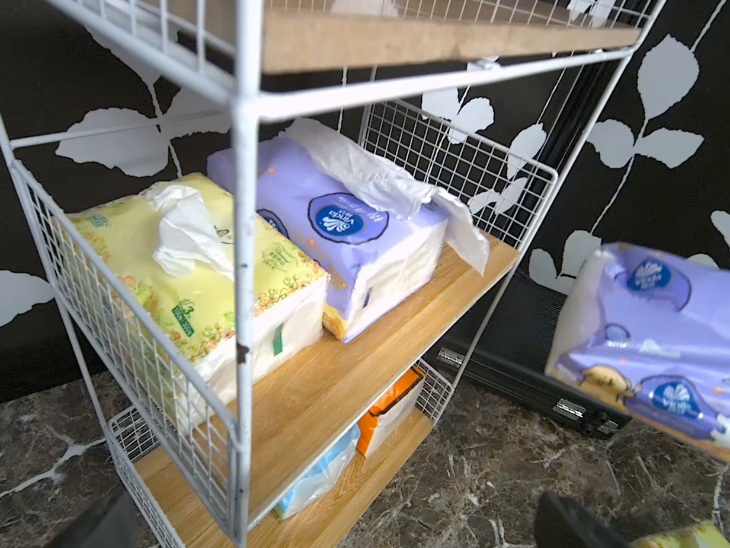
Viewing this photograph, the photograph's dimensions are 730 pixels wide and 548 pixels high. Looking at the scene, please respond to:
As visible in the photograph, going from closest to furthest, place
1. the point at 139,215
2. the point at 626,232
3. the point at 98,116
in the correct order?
the point at 139,215
the point at 98,116
the point at 626,232

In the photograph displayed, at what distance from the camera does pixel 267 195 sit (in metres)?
0.229

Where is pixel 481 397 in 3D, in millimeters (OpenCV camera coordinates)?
(159, 161, 559)

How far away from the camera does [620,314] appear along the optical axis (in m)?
0.262

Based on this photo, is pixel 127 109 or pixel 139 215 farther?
pixel 127 109

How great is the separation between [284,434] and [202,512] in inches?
9.71

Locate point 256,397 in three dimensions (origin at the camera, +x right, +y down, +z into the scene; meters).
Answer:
(-0.057, 0.060, 0.201)

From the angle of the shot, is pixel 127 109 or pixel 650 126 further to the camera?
pixel 650 126

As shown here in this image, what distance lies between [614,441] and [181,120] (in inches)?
25.41

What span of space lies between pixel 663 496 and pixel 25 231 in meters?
0.765

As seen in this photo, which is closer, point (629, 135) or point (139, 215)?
point (139, 215)

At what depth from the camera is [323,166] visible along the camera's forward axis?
0.238m

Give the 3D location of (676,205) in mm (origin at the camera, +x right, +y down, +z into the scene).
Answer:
(484, -99, 657)

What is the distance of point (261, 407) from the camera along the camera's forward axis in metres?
0.198

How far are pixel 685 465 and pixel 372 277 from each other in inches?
23.35

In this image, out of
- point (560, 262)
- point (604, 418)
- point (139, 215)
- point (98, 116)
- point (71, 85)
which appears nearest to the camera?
point (139, 215)

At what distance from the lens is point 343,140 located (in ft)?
0.806

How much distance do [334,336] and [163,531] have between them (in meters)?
0.265

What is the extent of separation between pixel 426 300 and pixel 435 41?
19.1 centimetres

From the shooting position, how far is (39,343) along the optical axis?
426 mm

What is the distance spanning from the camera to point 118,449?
13.05 inches

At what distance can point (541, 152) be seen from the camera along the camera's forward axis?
78.0cm

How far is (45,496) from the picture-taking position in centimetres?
35.3
